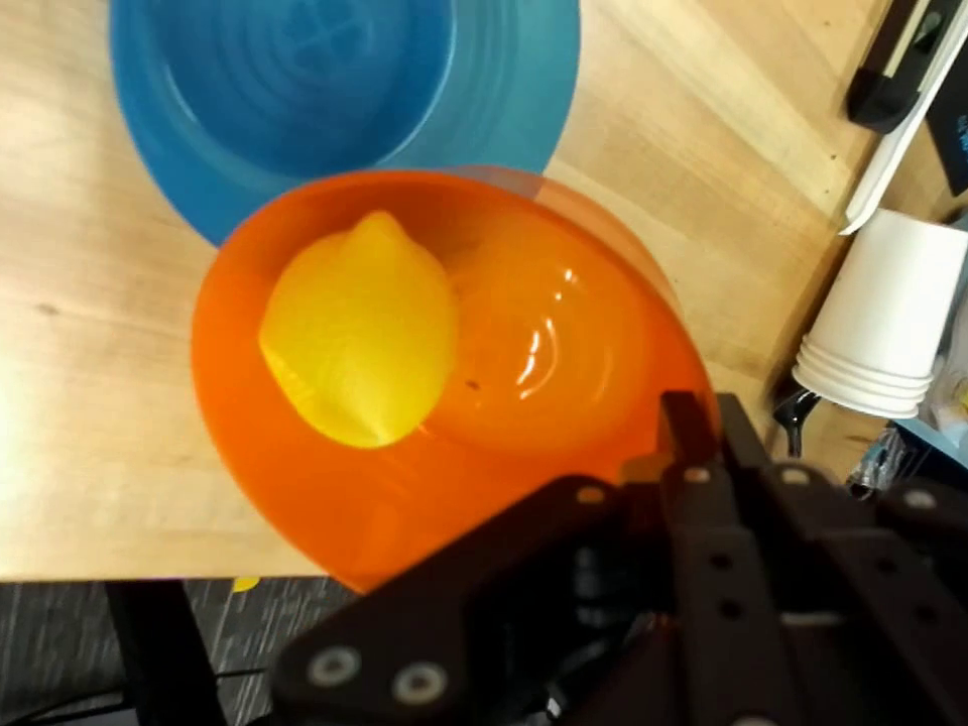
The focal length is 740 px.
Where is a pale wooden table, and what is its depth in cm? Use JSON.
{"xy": [38, 402], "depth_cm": 21.7}
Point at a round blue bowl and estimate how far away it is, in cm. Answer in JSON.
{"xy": [329, 95], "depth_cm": 21.7}
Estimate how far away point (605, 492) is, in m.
0.119
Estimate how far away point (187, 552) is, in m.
0.274
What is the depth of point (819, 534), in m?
0.104
